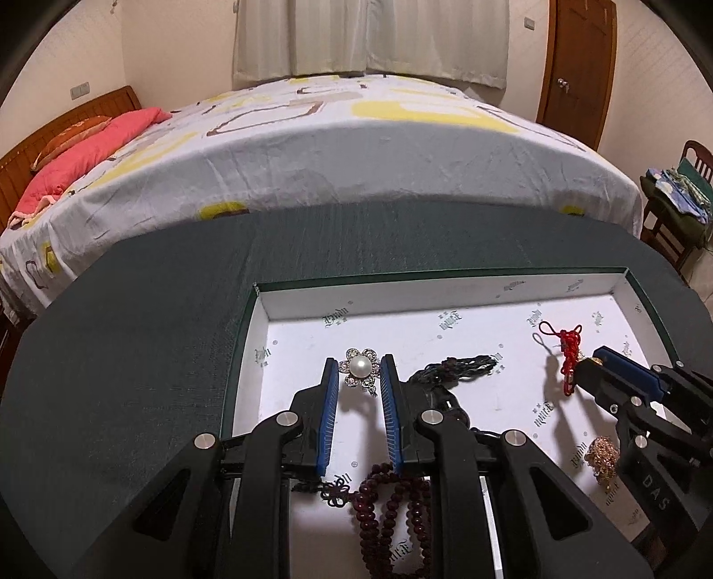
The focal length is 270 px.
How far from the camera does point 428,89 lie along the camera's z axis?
70.3 cm

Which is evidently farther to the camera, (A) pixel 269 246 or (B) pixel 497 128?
(B) pixel 497 128

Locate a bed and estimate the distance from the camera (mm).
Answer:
(356,156), 315 mm

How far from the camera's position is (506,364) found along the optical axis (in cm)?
15.6

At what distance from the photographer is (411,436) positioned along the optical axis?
7.1cm

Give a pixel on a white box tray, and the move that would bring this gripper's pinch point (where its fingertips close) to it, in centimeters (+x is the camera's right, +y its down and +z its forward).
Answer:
(401,303), offset (2.7, -3.1, 4.8)

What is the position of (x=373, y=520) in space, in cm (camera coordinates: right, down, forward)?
(0.7, 10.6, 9.8)

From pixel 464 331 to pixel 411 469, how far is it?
0.419ft

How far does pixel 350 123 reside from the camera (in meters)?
0.300

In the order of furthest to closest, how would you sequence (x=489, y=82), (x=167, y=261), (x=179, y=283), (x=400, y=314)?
1. (x=489, y=82)
2. (x=167, y=261)
3. (x=179, y=283)
4. (x=400, y=314)

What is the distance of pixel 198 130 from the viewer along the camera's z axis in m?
0.436

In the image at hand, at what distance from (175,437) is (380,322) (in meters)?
0.160

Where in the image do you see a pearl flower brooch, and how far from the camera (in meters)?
[360, 368], 0.126 meters

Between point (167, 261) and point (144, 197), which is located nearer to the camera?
point (167, 261)

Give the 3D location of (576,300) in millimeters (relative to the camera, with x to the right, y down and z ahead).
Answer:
(193, 2, 188)

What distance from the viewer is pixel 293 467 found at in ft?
0.200

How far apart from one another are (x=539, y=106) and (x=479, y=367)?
2219mm

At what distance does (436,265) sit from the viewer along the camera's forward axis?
0.248 meters

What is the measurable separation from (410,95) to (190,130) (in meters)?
0.531

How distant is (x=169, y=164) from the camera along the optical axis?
30.0cm

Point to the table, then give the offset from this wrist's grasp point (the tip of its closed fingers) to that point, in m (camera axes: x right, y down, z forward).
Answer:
(133, 356), offset (-0.192, 0.015, 0.039)
